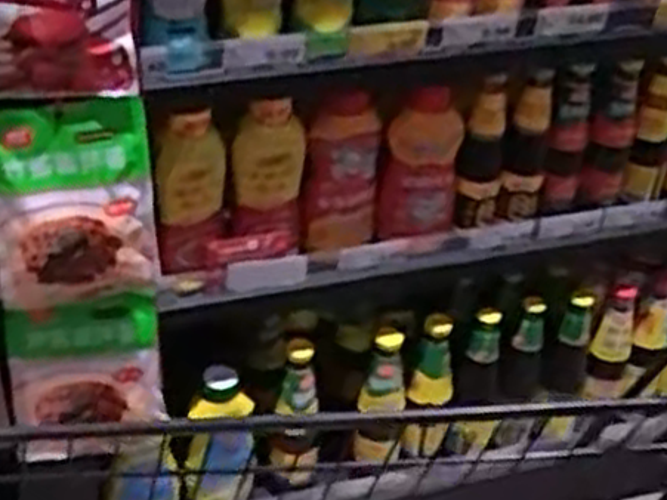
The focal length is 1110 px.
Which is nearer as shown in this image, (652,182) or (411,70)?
(411,70)

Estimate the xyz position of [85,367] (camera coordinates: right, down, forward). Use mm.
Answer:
(-267, 126, 1177)

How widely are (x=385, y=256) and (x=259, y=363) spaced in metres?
0.241

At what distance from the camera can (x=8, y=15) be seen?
928mm

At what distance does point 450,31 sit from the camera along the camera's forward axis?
49.35 inches

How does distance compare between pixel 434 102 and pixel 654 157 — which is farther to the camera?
pixel 654 157

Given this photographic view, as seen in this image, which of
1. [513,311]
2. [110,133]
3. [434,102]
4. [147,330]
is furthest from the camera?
[513,311]

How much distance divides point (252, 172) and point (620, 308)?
1.983 ft

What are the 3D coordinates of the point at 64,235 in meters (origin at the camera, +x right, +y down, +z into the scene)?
(-0.258, -0.013, 1.053)

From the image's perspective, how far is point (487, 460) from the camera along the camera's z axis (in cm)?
170.6

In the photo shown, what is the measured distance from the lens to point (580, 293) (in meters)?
1.574

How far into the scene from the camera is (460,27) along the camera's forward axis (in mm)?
1253

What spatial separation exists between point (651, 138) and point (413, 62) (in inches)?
16.86

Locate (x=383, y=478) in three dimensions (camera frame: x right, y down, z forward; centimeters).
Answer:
(7.7, 35.3, 171.4)

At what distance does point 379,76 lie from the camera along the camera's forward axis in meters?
1.249

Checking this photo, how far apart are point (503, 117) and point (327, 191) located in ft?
0.794

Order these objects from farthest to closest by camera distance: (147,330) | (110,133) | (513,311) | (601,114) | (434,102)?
(513,311) > (601,114) > (434,102) > (147,330) > (110,133)

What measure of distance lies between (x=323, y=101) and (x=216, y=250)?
0.224 meters

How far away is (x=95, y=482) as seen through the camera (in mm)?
1497

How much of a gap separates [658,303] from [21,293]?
0.995 m

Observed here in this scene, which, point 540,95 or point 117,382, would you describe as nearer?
point 117,382

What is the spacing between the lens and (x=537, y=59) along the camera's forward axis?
1.357 meters

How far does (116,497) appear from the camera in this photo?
149.1cm
